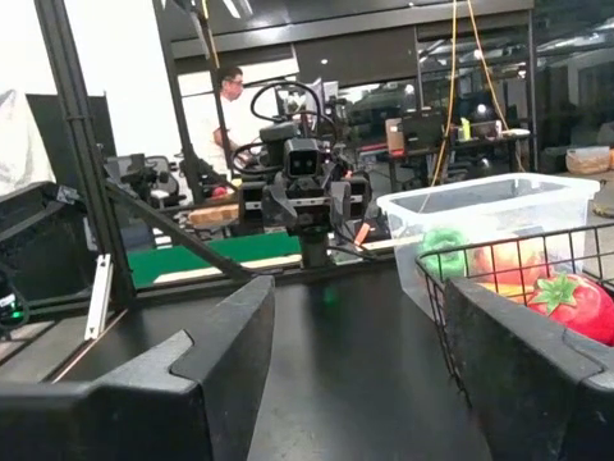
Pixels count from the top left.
How far away from the viewer does pixel <108, 309> sit? (Unit: metres) Roughly is fine. Format: JSON Answer: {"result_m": 0.8}
Tell me the distance between the camera and pixel <12, 96>. (Unit: metres) Roughly is fine. Format: JSON Answer: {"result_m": 2.8}
From this vantage point, how far off is pixel <317, 58>? (Unit: metres) Roughly is fine. Format: JSON Answer: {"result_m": 3.9}
